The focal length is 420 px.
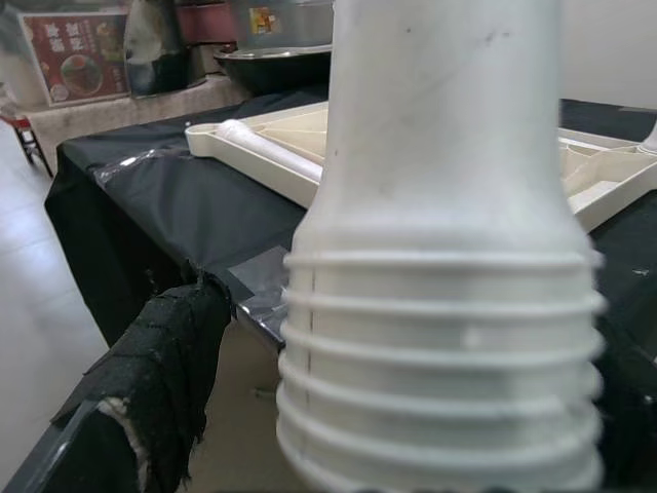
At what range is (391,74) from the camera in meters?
0.06

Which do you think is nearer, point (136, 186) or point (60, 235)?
point (136, 186)

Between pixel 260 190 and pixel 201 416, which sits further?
pixel 260 190

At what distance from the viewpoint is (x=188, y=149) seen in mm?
661

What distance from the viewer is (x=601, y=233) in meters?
0.40

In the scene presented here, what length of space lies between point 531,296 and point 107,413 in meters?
0.06

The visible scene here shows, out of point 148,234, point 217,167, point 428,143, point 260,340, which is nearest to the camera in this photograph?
point 428,143

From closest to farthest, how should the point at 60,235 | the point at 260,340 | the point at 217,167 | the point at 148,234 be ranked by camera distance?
the point at 260,340 < the point at 148,234 < the point at 217,167 < the point at 60,235

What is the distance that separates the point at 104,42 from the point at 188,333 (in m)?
1.20

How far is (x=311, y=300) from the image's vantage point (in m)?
0.07

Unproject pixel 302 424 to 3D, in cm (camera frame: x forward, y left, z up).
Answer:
(6.5, 0.5, -2.8)

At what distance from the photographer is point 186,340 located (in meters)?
0.07

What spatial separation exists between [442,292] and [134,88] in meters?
1.21

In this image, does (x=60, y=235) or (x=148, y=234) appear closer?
(x=148, y=234)

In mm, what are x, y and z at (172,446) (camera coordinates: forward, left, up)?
(71, 27, -34)

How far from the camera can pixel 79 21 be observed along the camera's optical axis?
975 mm

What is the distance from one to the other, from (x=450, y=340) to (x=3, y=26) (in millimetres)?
1262

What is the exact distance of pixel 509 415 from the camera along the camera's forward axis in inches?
2.22

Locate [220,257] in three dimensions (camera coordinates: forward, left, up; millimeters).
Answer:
(394, 107, -10)

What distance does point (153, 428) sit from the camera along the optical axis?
0.07 m

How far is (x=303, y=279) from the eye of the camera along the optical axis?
70 millimetres

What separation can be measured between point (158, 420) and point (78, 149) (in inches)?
30.94

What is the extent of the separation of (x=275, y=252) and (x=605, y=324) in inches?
13.42
